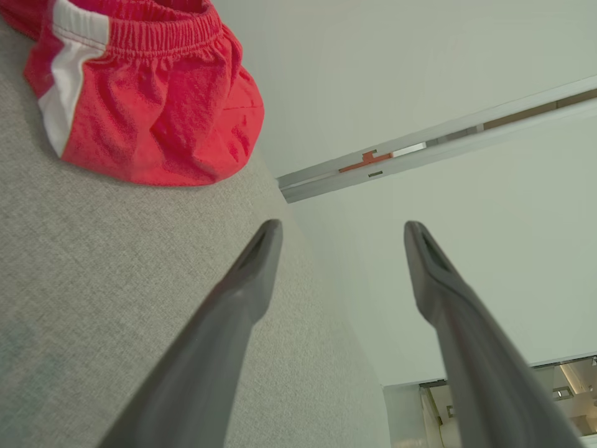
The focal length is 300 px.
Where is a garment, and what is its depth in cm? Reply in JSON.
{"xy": [143, 86], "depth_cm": 16.2}
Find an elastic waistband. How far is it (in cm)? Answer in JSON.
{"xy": [141, 28], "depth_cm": 14.6}
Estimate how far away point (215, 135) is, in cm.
24.2
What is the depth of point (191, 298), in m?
0.218
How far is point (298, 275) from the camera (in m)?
0.411
